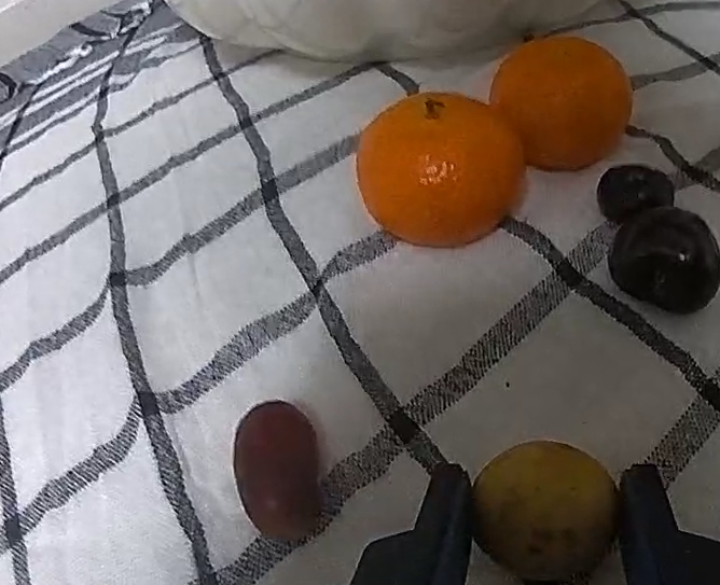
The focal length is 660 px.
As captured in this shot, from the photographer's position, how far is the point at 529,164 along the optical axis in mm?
199

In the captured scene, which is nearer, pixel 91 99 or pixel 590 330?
pixel 590 330

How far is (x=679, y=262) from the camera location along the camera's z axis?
14.4cm

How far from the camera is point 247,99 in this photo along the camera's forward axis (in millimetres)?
276

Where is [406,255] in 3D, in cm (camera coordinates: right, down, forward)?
(1.3, -1.0, 18.9)

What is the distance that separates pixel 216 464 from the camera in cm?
15.7

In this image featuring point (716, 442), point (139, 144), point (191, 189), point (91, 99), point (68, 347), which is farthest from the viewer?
point (91, 99)

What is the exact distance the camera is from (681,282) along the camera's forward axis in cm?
14.5

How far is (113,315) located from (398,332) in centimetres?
9.5

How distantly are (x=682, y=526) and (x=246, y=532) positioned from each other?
0.096m

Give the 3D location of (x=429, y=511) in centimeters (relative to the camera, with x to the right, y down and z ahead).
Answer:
(1.0, 3.5, 10.3)

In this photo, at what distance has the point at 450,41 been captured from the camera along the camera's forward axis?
0.245m

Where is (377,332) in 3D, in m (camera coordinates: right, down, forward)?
(0.005, 0.010, 0.172)

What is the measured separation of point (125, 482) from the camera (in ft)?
0.522

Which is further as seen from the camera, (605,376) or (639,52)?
(639,52)

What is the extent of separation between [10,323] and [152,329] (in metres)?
0.067

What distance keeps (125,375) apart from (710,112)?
21.4cm

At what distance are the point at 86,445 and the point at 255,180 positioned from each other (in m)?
0.108

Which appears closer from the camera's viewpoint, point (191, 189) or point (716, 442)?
point (716, 442)

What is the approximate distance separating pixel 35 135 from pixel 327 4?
0.611 feet

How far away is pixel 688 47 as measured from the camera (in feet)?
0.798

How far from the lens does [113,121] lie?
0.966 ft

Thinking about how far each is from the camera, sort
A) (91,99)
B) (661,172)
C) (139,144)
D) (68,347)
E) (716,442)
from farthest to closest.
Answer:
(91,99), (139,144), (68,347), (661,172), (716,442)
